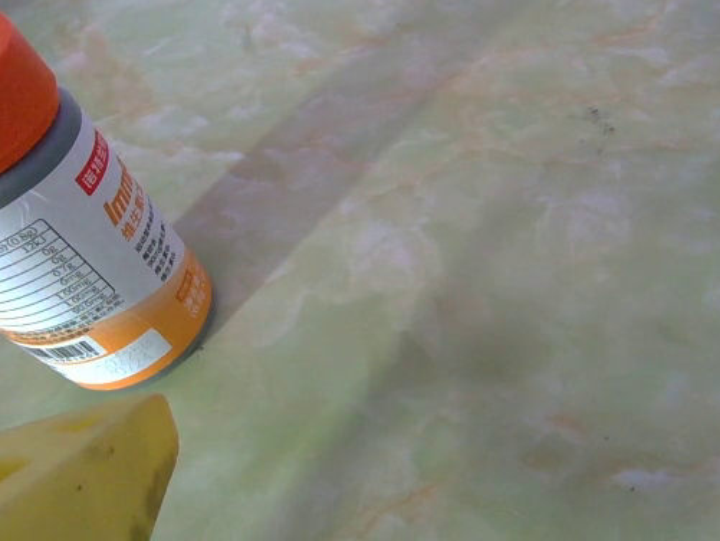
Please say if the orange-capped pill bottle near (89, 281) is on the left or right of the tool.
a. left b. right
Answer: a. left
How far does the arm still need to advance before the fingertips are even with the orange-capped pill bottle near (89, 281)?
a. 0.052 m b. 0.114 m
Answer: a. 0.052 m
